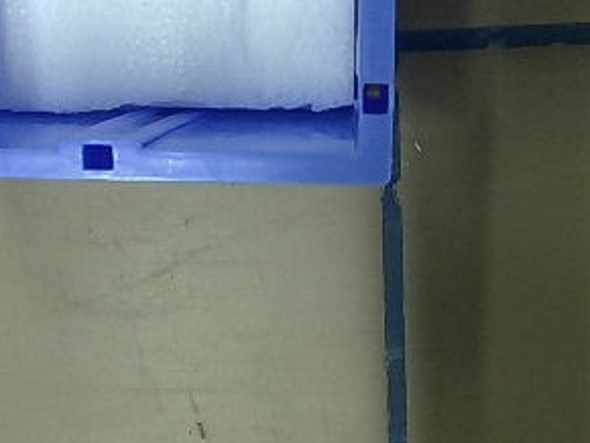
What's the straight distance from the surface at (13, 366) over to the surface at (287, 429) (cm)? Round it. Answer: 15 cm
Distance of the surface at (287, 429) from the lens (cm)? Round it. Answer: 49 cm
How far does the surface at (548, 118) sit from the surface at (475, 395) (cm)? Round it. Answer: 14 cm
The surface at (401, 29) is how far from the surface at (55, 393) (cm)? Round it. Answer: 26 cm
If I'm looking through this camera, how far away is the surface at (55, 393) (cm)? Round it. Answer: 49 cm
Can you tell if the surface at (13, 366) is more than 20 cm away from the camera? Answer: yes
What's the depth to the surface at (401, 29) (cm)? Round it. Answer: 45 cm
